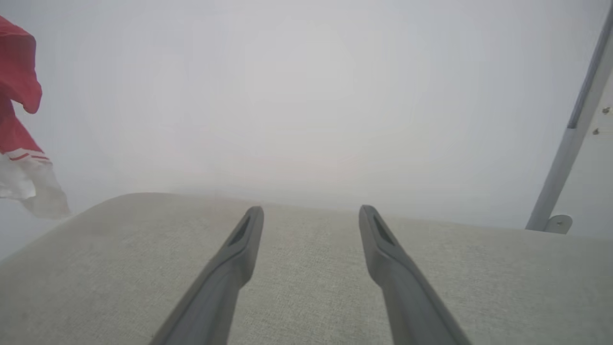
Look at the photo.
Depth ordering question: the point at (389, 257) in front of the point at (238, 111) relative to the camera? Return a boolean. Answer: true
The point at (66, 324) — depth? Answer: 267 millimetres
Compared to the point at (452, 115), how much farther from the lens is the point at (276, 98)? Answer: 84 millimetres
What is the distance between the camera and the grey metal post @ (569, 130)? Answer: 393 millimetres
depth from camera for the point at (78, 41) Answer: 561 millimetres
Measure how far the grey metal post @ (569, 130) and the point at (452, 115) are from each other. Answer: 208 millimetres
